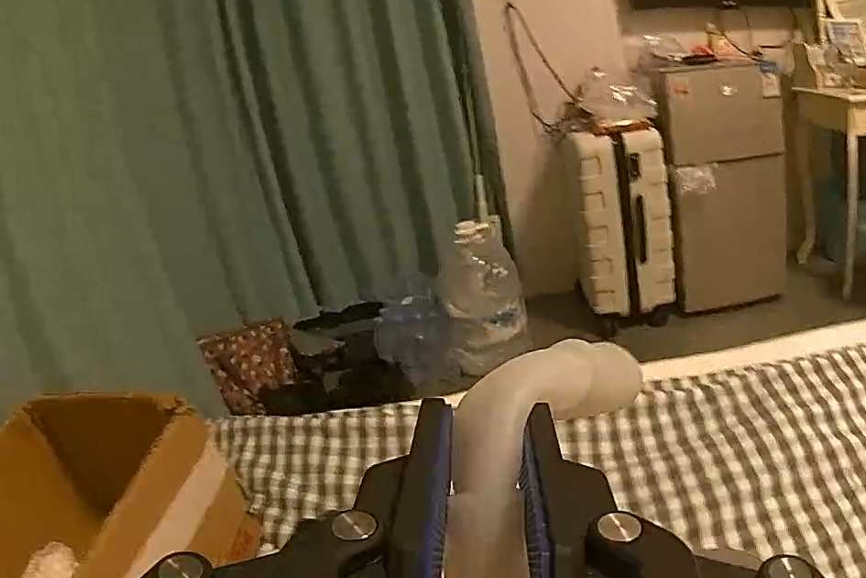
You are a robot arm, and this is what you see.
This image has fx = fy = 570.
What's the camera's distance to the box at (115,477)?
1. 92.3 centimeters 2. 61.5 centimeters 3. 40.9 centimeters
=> 3.
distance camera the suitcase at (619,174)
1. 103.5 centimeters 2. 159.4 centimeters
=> 2.
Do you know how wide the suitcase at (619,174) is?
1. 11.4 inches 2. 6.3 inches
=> 1.
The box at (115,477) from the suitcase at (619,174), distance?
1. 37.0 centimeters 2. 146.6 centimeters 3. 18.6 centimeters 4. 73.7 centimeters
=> 2.
